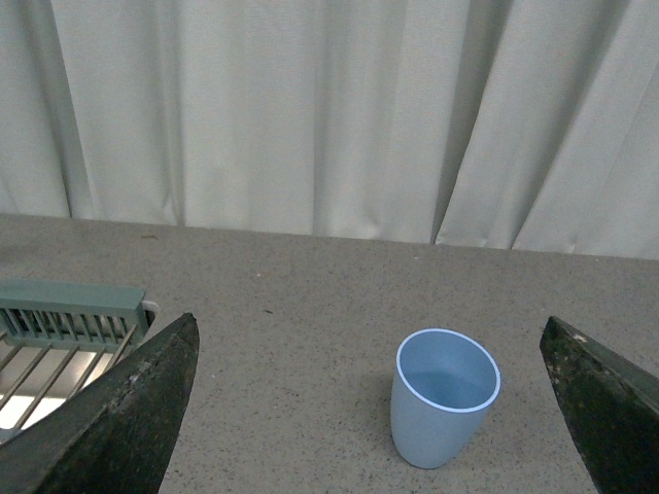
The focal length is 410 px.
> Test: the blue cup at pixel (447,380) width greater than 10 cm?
No.
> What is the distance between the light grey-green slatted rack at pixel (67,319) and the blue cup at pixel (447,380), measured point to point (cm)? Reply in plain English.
The direct distance between the light grey-green slatted rack at pixel (67,319) and the blue cup at pixel (447,380) works out to 42.2 cm.
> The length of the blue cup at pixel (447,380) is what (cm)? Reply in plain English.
The length of the blue cup at pixel (447,380) is about 11.3 cm.
